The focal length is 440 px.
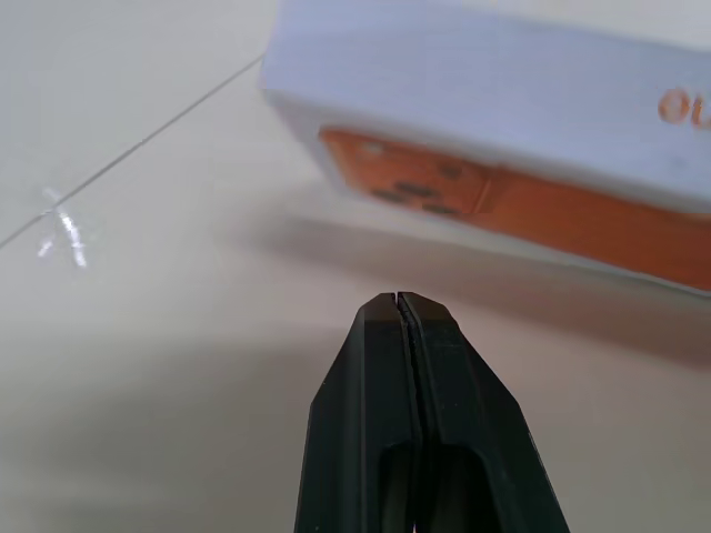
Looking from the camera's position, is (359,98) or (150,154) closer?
(359,98)

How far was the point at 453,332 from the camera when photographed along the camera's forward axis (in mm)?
74

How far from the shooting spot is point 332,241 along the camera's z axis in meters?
0.133

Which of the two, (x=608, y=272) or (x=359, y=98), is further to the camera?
(x=608, y=272)

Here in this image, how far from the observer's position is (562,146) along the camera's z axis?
0.080 m

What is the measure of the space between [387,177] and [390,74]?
0.032 metres

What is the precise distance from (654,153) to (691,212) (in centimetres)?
1.4

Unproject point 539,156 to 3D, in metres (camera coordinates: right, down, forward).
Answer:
(0.034, -0.021, 0.081)

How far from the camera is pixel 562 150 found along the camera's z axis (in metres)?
0.080

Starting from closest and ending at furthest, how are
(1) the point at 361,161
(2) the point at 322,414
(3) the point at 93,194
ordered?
(2) the point at 322,414 → (1) the point at 361,161 → (3) the point at 93,194

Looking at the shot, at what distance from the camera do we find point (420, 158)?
0.097 meters

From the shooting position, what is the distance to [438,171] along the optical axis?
101 millimetres

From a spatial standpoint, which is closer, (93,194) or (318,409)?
(318,409)

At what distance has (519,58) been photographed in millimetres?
77

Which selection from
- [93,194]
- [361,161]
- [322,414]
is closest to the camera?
[322,414]

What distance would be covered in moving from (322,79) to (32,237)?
4.73 inches

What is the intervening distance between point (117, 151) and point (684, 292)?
19.3 cm

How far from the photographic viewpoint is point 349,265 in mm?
127

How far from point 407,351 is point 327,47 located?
6.1 centimetres

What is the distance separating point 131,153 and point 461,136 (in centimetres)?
13.7

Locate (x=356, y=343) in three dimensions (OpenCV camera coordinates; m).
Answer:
(0.000, 0.013, 0.073)

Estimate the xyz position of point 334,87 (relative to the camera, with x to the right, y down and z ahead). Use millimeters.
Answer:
(-4, -36, 86)

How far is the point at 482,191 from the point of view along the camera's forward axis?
0.103 meters
